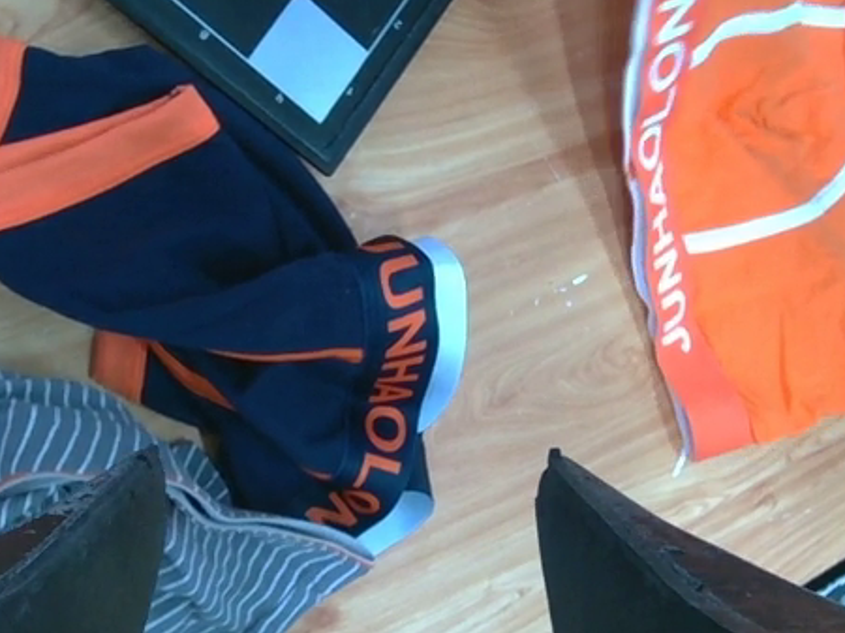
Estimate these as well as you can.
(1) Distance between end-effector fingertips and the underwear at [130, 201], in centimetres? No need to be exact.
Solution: 18
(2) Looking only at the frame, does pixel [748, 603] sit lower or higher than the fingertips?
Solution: lower
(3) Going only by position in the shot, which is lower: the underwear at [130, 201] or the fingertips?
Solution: the fingertips
